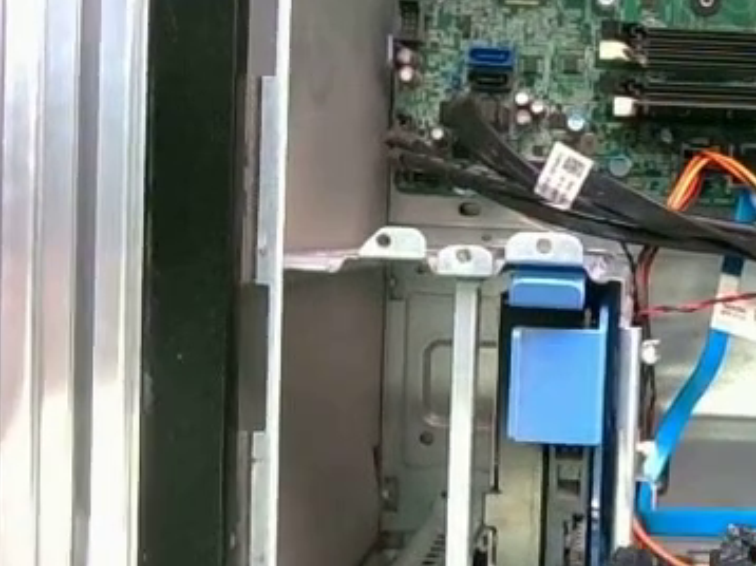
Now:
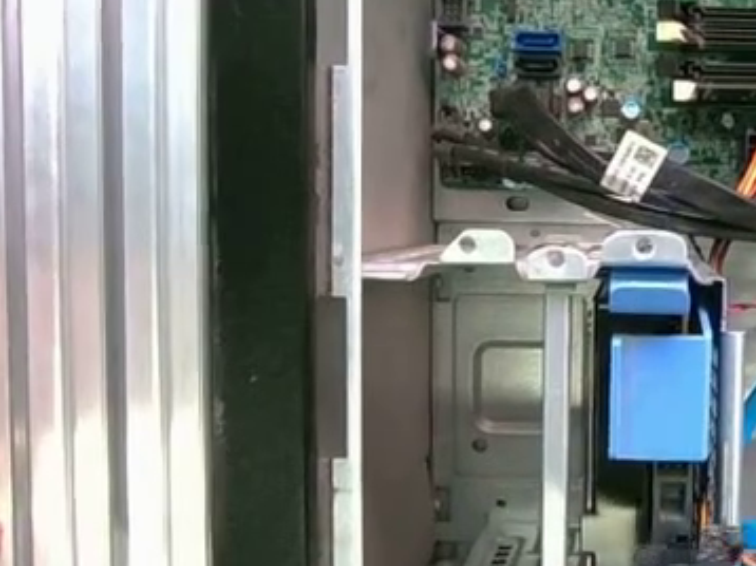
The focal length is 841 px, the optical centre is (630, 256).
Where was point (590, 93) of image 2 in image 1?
[537, 107]
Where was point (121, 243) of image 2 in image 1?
[92, 237]
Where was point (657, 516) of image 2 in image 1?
[553, 495]
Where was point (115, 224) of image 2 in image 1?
[87, 219]
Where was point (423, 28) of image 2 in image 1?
[381, 41]
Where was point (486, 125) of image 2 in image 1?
[439, 134]
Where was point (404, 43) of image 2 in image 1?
[361, 55]
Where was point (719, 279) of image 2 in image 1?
[617, 279]
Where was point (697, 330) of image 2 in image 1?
[595, 325]
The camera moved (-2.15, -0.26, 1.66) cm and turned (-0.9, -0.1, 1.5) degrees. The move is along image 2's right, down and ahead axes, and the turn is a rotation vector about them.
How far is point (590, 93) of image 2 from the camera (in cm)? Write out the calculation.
Same point in image 1: (537, 107)
Lens distortion: small
Without the rotation = (537, 107) rotated by (0.9, 0.1, -1.5) degrees = (534, 96)
Parallax in x = 534 - 590 = -56 px
Pixels from centre = 534 - 630 = -96 px
Depth = (focal length · move right - pixels from centre · move ahead) / parallax = (841 · (-2.15) - (-96) · 1.66) / (-56) = (-1808.15 - (-159.36)) / (-56) = -1648.79 / (-56) = 29.4 cm
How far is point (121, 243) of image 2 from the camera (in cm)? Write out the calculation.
Same point in image 1: (92, 237)
Lens distortion: too large to triangulate
Depth by eye ≈ 33.3 cm
